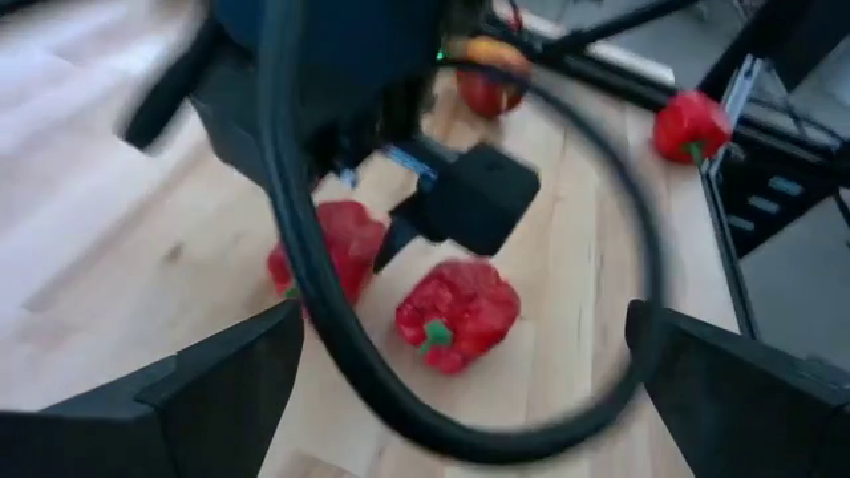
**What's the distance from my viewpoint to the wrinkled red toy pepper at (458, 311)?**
around 25.6 centimetres

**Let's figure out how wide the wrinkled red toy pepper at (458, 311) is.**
around 7.0 centimetres

